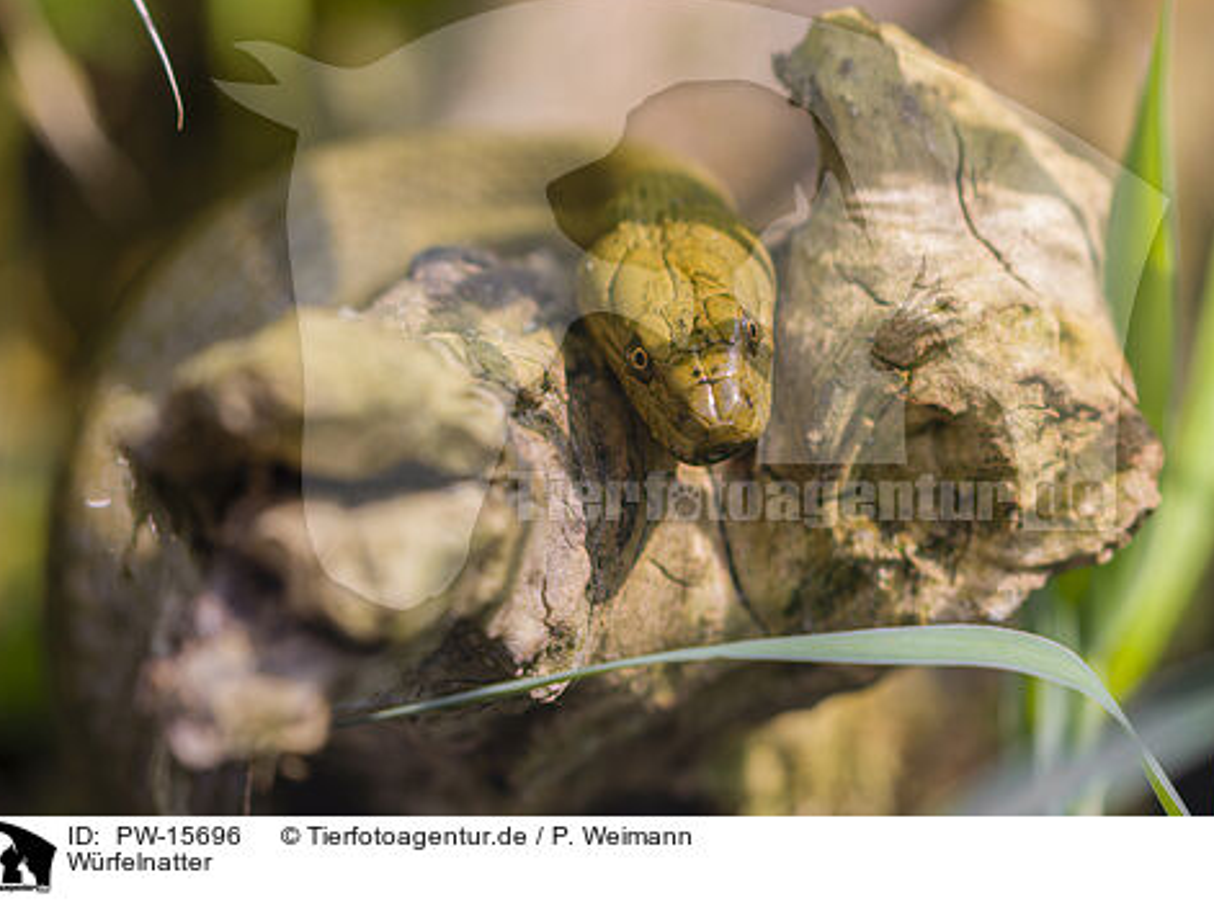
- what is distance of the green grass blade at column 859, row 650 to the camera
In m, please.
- About 0.165 meters.
